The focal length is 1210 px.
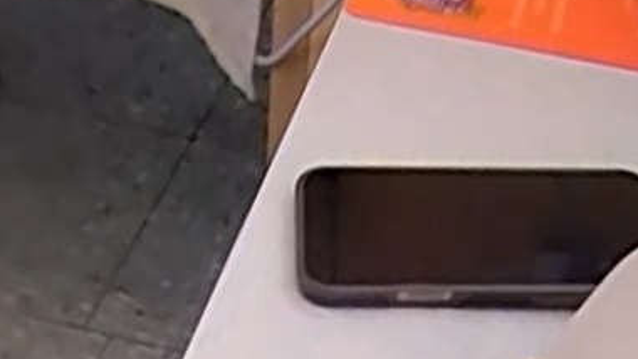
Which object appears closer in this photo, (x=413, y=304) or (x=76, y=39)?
(x=413, y=304)

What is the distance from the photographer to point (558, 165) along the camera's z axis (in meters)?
0.524

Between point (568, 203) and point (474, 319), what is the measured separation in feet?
0.235

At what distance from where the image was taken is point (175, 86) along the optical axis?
1558 mm

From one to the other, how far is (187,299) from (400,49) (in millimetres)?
807

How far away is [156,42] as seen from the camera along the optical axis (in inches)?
61.69

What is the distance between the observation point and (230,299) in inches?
18.97

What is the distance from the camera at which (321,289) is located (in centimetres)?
48.6

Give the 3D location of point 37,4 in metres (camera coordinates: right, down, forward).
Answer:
(-0.375, -0.235, 1.637)

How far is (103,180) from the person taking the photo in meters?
1.503

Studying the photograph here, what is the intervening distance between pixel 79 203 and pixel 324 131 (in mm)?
999

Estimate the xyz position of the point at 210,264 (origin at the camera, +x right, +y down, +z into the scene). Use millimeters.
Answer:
(-123, 96, 1389)

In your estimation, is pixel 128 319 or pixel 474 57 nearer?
pixel 474 57

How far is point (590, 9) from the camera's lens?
613mm

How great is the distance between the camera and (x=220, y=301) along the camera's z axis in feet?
1.577

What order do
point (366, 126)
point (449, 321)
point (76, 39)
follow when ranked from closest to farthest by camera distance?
1. point (449, 321)
2. point (366, 126)
3. point (76, 39)

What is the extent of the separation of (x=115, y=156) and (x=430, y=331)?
43.05 inches

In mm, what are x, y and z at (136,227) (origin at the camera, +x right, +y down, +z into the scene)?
(-214, 56, 1441)

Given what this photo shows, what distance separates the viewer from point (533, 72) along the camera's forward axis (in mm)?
589

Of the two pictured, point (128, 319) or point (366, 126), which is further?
point (128, 319)

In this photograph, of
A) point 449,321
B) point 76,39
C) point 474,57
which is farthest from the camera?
point 76,39

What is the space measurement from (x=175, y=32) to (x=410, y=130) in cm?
105.9

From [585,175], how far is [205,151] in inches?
38.91
